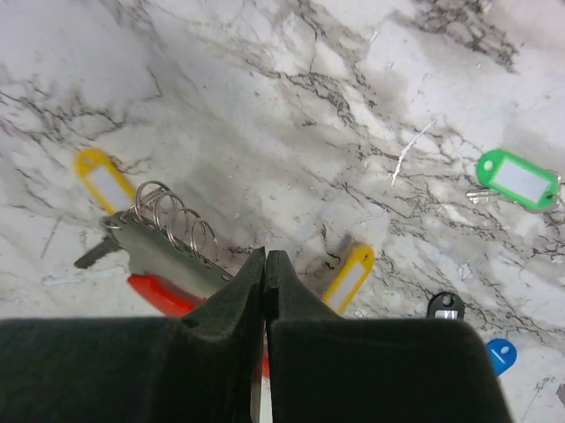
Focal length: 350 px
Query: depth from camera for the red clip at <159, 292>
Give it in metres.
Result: I'd say 0.183 metres.
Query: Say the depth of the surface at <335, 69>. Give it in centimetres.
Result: Roughly 18.7 centimetres.
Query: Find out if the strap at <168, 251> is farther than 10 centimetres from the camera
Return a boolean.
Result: True
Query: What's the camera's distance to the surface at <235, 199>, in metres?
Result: I'd say 0.203 metres.
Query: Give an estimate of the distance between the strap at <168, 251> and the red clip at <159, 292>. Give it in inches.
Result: It's about 1.0 inches.
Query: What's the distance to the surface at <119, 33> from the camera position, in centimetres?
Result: 18.5 centimetres from the camera.
